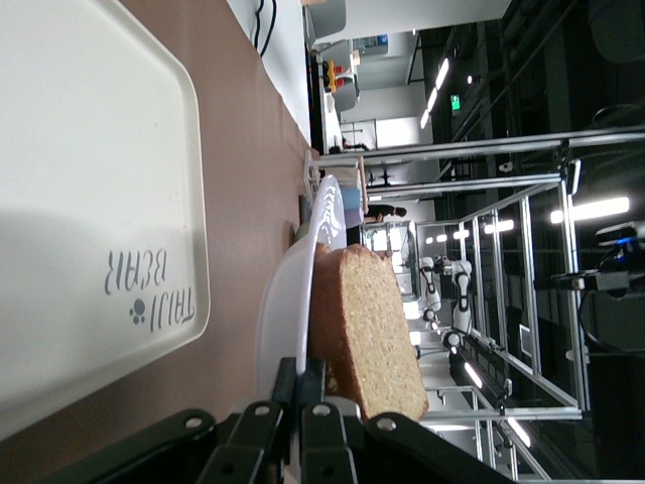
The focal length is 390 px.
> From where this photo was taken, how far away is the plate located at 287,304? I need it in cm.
16.9
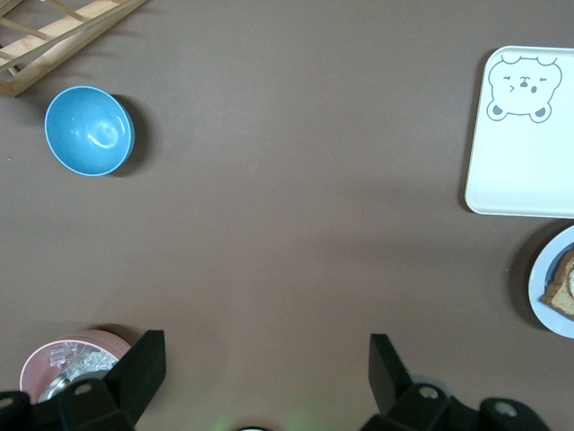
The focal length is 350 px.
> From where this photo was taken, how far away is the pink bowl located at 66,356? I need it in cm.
62.3
